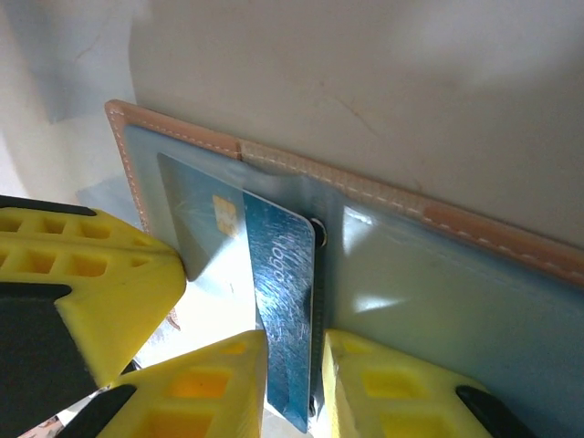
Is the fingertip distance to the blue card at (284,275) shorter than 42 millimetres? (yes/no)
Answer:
yes
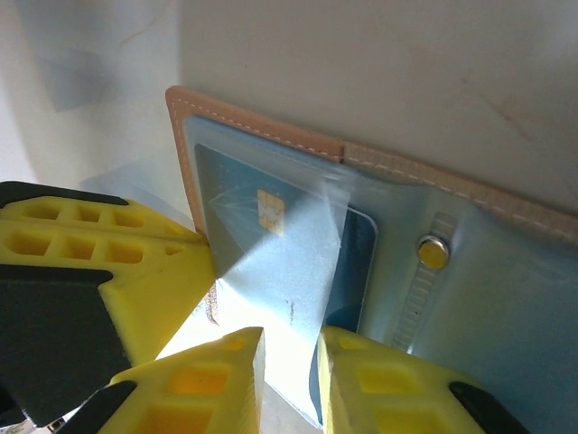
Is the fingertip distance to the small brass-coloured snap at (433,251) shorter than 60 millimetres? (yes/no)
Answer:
yes
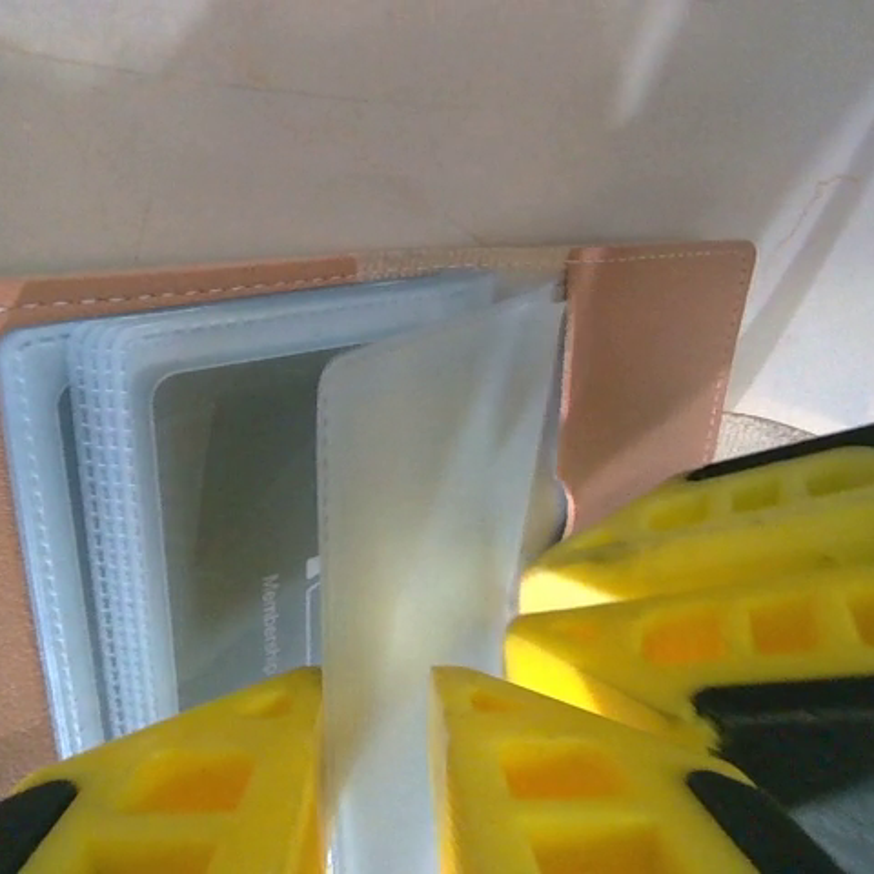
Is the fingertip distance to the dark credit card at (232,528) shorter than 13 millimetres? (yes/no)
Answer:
no
